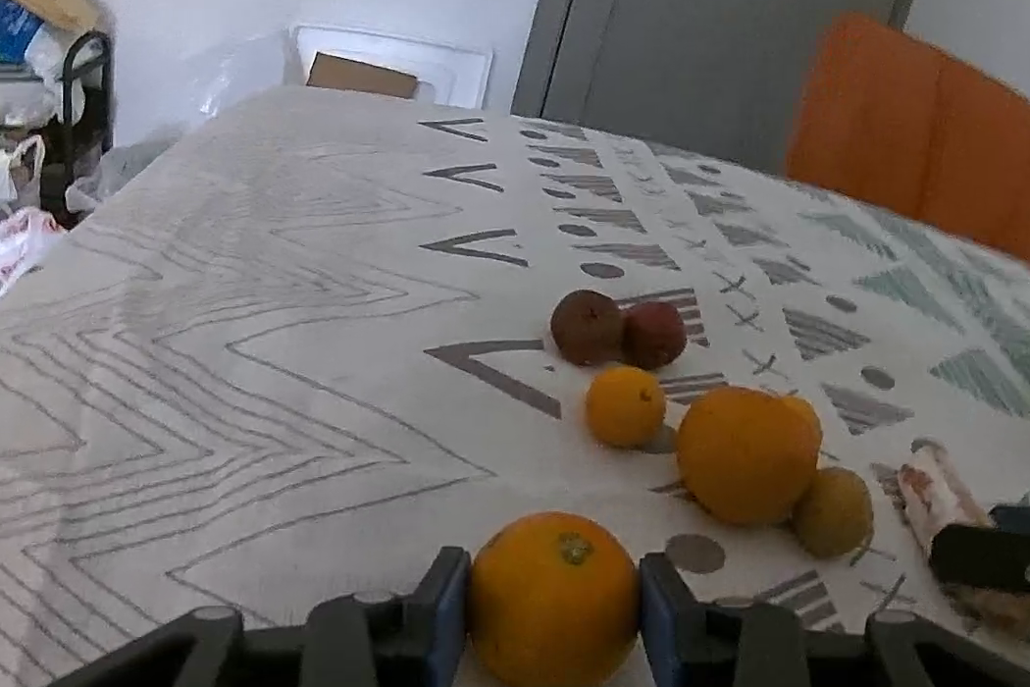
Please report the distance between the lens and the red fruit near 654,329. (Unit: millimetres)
Depth: 259 millimetres.
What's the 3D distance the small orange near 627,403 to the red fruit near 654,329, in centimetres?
About 5.0 centimetres, straight-line.
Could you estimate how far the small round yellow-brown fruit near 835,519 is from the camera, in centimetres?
I'd estimate 20.3 centimetres.
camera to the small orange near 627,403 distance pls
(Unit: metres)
Roughly 0.218 metres from the viewpoint.
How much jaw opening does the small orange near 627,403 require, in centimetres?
About 2.4 centimetres across.
